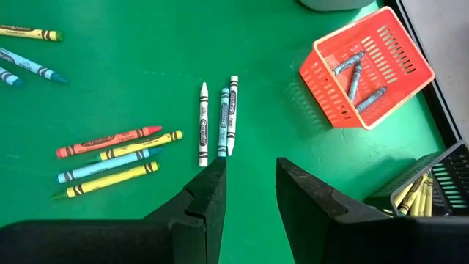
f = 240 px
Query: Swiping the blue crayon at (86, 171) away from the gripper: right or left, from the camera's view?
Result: left
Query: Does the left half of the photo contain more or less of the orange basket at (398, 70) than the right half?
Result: less
